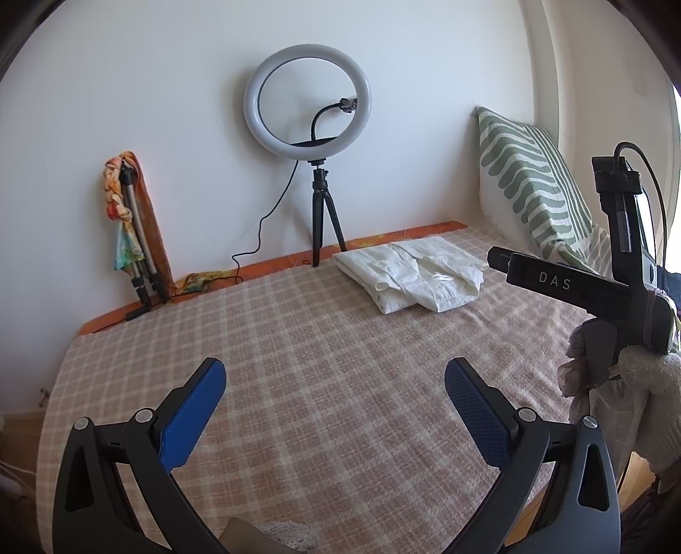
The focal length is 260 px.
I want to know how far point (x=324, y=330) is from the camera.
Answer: 39.6 cm
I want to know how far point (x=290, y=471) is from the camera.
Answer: 21.2 cm
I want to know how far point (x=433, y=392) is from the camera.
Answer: 28.4 cm
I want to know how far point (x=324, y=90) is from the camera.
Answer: 47.3 cm
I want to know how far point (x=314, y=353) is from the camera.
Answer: 35.7 cm
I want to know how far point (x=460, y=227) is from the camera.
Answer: 77.3 cm
